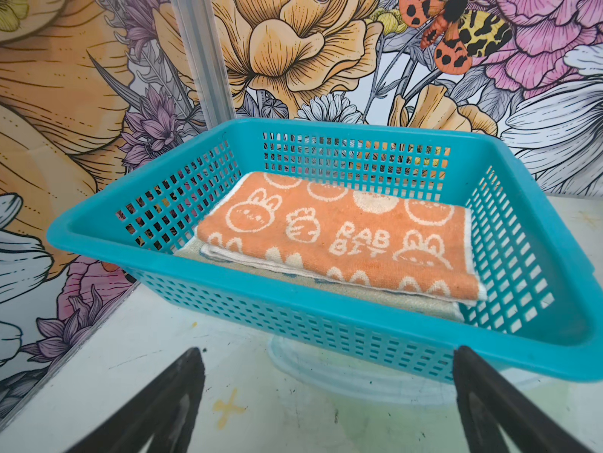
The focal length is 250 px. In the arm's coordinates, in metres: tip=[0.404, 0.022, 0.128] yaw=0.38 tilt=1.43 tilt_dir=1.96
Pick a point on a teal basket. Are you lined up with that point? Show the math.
Teal basket: at (548, 326)
Spot straight below the gripper: below the picture
Offset right in the picture ≈ 0.120 m
Offset up in the picture ≈ 0.033 m
Picture right, in the arm's axes = (cos(yaw), sin(yaw)) = (cos(0.38), sin(0.38)) = (0.929, 0.371)
Picture up, in the arm's axes = (-sin(yaw), cos(yaw)) = (-0.371, 0.929)
Move = offset right · picture right + offset up · picture up = 0.120 · (0.929, 0.371) + 0.033 · (-0.371, 0.929) = (0.099, 0.075) m
New position = tip + move = (0.404, 0.022) + (0.099, 0.075) = (0.503, 0.097) m
Length of the move = √(0.099² + 0.075²) = 0.124 m
Lined up (within 0.02 m)? 0.124 ≥ 0.02, so no
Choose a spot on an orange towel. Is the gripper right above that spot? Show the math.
Orange towel: at (327, 231)
Spot straight below the gripper: below the picture
Offset right in the picture ≈ -0.002 m
Offset up in the picture ≈ 0.158 m
Picture right, in the arm's axes = (cos(yaw), sin(yaw)) = (cos(0.38), sin(0.38)) = (0.929, 0.371)
Picture up, in the arm's axes = (-sin(yaw), cos(yaw)) = (-0.371, 0.929)
Move = offset right · picture right + offset up · picture up = -0.002 · (0.929, 0.371) + 0.158 · (-0.371, 0.929) = (-0.060, 0.146) m
New position = tip + move = (0.404, 0.022) + (-0.060, 0.146) = (0.344, 0.168) m
Length of the move = √((-0.060)² + 0.146²) = 0.158 m
Lined up (within 0.02 m)? 0.158 ≥ 0.02, so no
